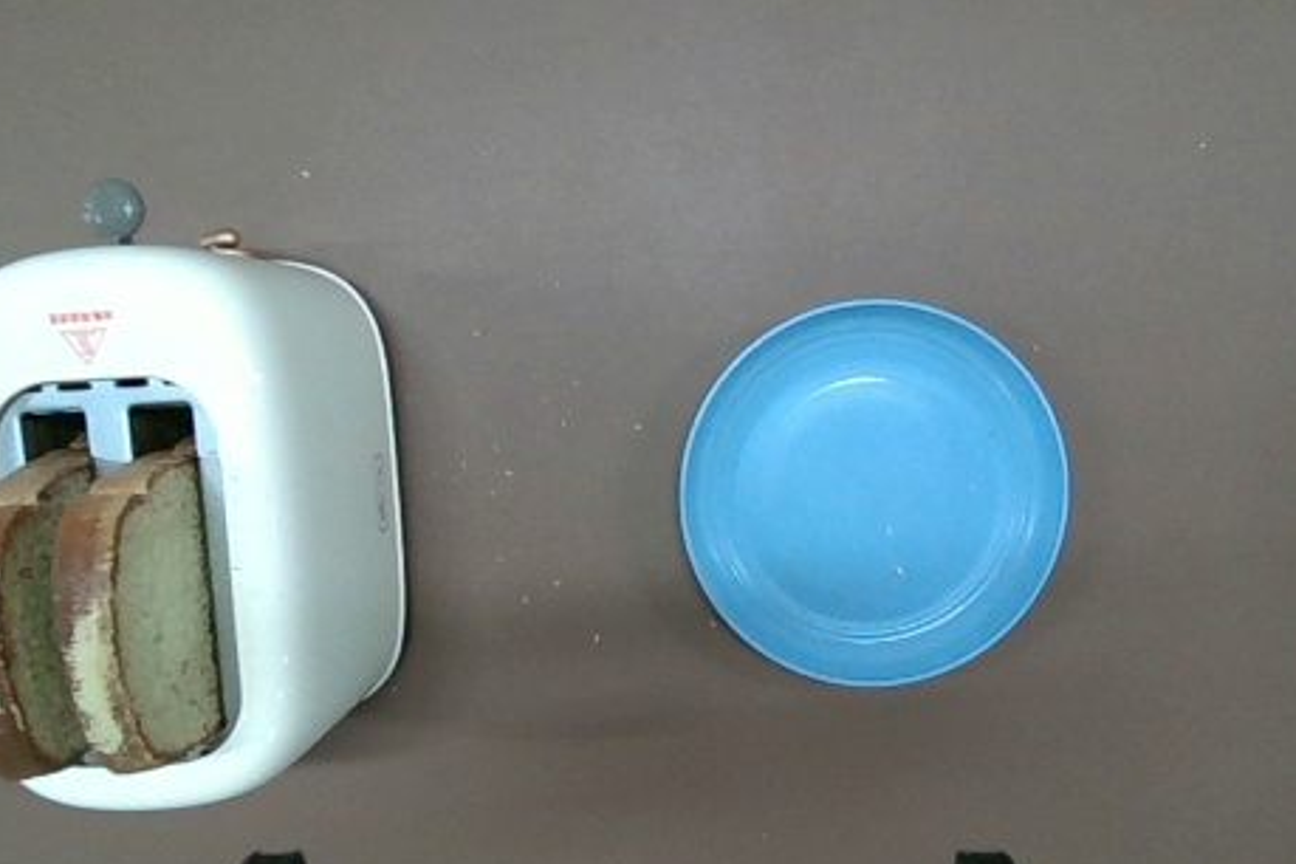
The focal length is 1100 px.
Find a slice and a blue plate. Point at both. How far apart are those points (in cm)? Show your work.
Slice: at (134, 577), depth ≈ 37.3 cm
Blue plate: at (873, 464), depth ≈ 57.3 cm
Gap across the image ≈ 28.7 cm
Depth gap = 57.3 - 37.3 = 20.0 cm
Straight-line distance = sqrt(gap across the image^2 + depth gap^2) = sqrt(28.7^2 + 20.0^2) = 35.0 cm
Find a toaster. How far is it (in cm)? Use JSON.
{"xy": [125, 348], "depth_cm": 41.1}
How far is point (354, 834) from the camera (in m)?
0.597
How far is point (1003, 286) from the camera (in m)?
0.572
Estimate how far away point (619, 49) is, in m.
0.558
